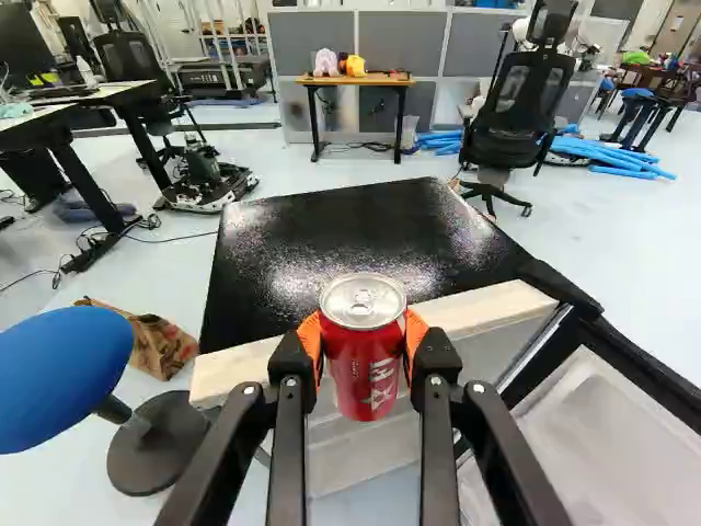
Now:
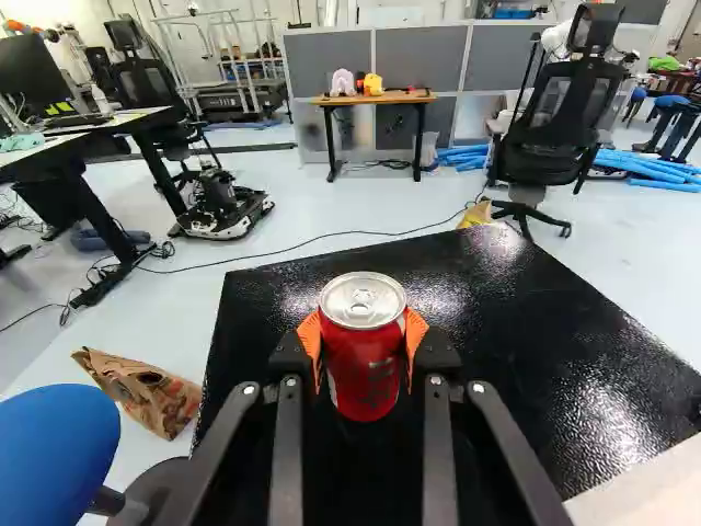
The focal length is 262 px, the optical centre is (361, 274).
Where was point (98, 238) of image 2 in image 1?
[84, 209]
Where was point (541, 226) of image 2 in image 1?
[505, 205]
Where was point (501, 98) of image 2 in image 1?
[476, 84]
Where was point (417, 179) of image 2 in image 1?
[398, 161]
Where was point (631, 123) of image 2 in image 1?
[603, 115]
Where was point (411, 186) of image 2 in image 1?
[391, 168]
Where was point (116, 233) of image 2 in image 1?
[105, 204]
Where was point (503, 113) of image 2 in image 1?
[476, 99]
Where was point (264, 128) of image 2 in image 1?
[248, 106]
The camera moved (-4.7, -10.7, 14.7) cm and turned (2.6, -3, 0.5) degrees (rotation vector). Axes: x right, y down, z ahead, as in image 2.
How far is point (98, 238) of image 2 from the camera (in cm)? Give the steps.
In image 1: (84, 209)
Lens distortion: too large to triangulate
Depth by eye ≈ 184.5 cm
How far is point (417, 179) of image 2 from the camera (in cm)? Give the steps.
In image 1: (398, 161)
Lens distortion: small
Without the rotation = (398, 161) rotated by (-2.6, 3, -0.5) degrees = (410, 174)
Parallax in x = 410 − 417 = -7 px, too small to triangulate
Depth by eye ≈ 258.7 cm
